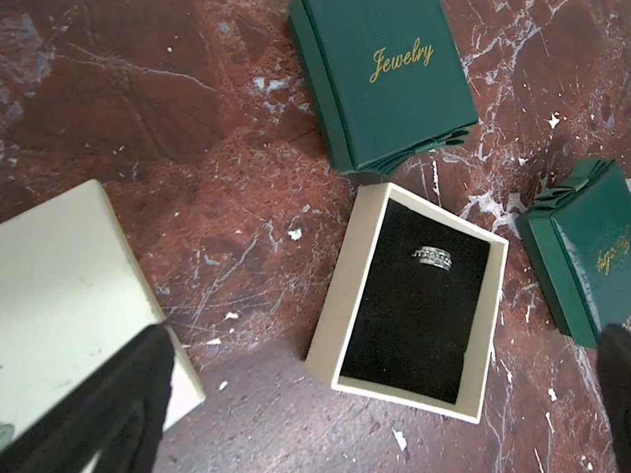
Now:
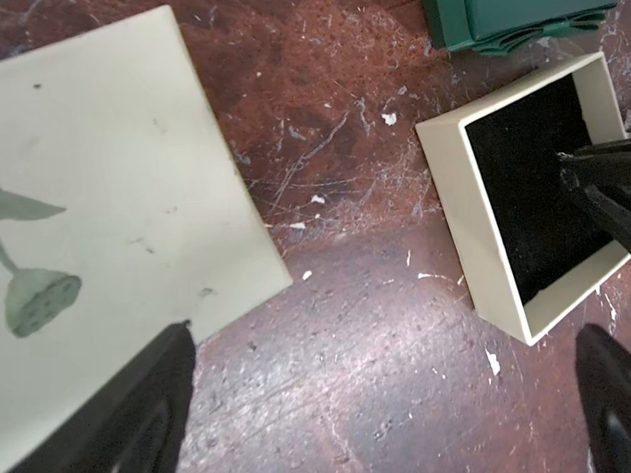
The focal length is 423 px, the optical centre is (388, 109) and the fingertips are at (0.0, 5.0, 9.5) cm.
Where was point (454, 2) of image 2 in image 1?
[339, 140]
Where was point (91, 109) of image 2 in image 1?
[26, 277]
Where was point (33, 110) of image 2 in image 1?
out of view
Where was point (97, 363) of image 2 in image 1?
out of view
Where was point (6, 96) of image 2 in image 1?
out of view
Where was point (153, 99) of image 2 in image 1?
[80, 260]
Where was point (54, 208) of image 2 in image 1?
out of view
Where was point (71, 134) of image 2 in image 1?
[8, 301]
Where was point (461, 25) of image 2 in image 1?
[345, 158]
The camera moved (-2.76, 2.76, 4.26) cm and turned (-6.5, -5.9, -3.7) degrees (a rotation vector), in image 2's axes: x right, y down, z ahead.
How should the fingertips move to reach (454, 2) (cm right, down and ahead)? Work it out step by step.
In image 1: (339, 140)
Lens distortion: small, but non-square pixels can throw off triangulation
Depth by eye ≈ 16.0 cm
Right of the camera ≈ 2.5 cm
Down from the camera ≈ -3.8 cm
Offset = (right, down, depth) − fingertips = (2.5, -3.8, 16.0) − (0.0, 5.0, 9.5) = (2.5, -8.8, 6.5) cm
Would the fingertips close on that exact spot? no
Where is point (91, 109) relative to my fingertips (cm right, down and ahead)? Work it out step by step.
In image 1: (26, 277)
Lens distortion: small, but non-square pixels can throw off triangulation
Depth by eye ≈ 11.2 cm
Right of the camera = (x − centre x) × depth / focal length = (91 − 388) × 11.2 / 423 = -7.9 cm
Down from the camera = (y − centre y) × depth / focal length = (109 − 109) × 11.2 / 423 = 0.0 cm
Offset = (right, down, depth) − fingertips = (-7.9, 0.0, 11.2) − (0.0, 5.0, 9.5) = (-7.9, -5.0, 1.7) cm
Would the fingertips close on that exact spot? no
